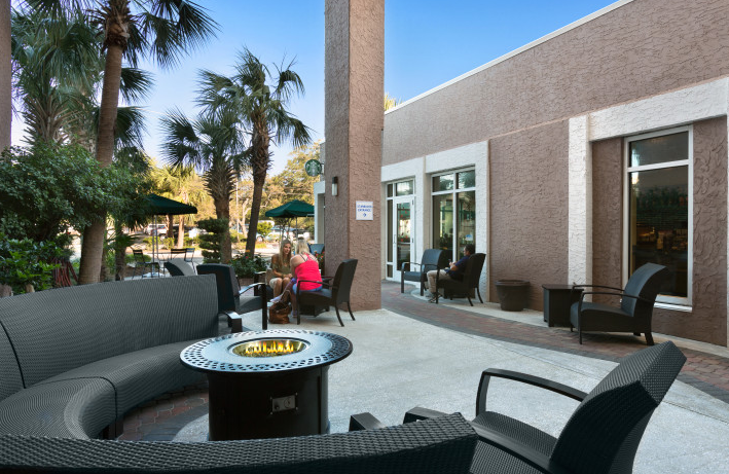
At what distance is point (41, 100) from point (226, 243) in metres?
5.77

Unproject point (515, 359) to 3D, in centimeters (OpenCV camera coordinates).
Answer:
(159, 128, 468)

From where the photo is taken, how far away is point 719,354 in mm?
5057

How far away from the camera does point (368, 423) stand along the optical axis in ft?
5.60

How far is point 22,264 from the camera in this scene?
3989 mm

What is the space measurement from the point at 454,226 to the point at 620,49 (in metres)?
4.88

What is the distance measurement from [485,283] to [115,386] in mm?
7464

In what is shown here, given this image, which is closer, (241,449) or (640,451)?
(241,449)

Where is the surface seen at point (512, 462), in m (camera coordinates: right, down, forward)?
(0.61, 0.93, 1.84)

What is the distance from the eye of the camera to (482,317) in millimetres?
7445

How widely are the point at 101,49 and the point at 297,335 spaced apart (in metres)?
7.61

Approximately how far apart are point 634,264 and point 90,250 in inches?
333

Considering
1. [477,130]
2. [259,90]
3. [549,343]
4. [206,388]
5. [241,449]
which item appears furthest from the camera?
[259,90]

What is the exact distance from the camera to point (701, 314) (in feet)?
18.3

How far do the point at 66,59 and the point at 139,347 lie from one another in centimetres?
681

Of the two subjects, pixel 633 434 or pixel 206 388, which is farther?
pixel 206 388

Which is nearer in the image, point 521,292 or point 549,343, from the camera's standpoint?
point 549,343

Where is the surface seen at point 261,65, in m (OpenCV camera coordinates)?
(-2.68, -4.50, 11.99)

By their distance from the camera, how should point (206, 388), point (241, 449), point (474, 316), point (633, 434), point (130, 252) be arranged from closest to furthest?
1. point (241, 449)
2. point (633, 434)
3. point (206, 388)
4. point (474, 316)
5. point (130, 252)

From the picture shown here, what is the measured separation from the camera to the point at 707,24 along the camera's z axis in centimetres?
550

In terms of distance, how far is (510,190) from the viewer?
8.55m

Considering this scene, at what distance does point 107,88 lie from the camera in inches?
296

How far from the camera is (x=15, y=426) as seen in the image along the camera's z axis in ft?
7.01
